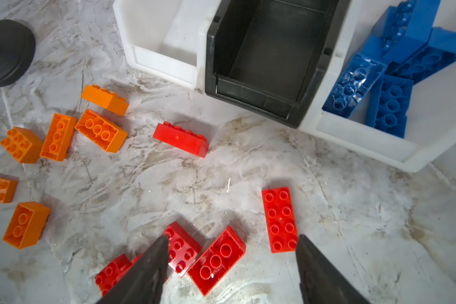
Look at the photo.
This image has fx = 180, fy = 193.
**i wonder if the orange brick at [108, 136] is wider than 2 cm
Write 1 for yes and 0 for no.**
1

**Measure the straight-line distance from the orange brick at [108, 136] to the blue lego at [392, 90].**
Approximately 36 cm

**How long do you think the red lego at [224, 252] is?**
Approximately 7 cm

